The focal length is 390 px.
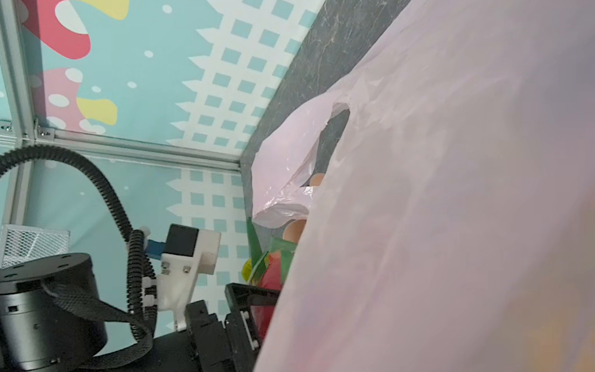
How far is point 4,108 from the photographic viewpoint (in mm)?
784

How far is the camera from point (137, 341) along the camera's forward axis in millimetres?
286

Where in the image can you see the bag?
(564, 181)

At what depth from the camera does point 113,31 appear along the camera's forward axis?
0.677m

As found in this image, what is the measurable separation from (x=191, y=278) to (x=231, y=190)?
64.6 centimetres

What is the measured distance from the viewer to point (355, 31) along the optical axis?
1.739 feet

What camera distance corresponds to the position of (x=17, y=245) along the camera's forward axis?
625 mm

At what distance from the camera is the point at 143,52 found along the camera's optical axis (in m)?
0.716

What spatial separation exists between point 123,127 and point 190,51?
0.252m

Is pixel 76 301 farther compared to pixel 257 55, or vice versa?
pixel 257 55

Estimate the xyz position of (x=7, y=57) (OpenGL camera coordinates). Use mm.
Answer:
(-440, 181, -653)

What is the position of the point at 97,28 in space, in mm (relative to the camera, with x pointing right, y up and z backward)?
(-314, 232, -669)

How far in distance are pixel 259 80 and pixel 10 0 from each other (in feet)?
1.256

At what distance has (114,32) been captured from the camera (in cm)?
68.0

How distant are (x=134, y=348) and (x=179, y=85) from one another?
591mm

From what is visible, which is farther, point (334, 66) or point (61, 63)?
point (61, 63)

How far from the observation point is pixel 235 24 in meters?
0.685

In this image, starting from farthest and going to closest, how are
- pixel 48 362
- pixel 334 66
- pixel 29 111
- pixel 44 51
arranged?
pixel 29 111
pixel 44 51
pixel 334 66
pixel 48 362
